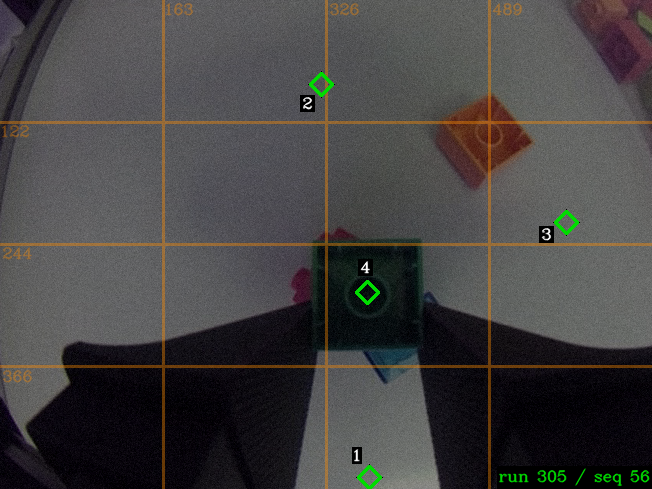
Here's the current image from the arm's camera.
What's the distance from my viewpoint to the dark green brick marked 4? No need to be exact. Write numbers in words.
ten centimetres
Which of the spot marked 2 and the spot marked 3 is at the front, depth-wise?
the spot marked 3
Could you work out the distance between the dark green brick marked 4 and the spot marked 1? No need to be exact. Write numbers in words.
ten centimetres
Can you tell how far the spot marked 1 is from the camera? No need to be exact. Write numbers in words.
thirteen centimetres
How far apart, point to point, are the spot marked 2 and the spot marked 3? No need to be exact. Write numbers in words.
fifteen centimetres
